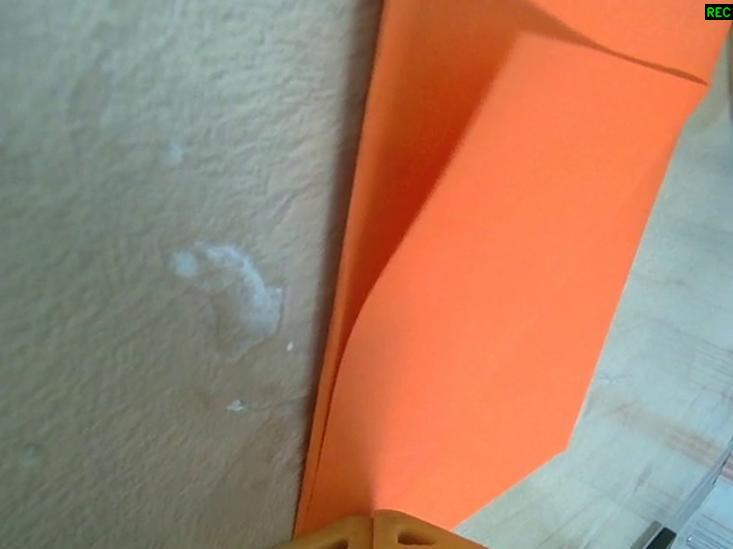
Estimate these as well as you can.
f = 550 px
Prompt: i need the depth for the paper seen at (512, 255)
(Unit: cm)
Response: 9.0

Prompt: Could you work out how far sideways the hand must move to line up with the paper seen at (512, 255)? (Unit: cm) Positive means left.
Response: -2.3

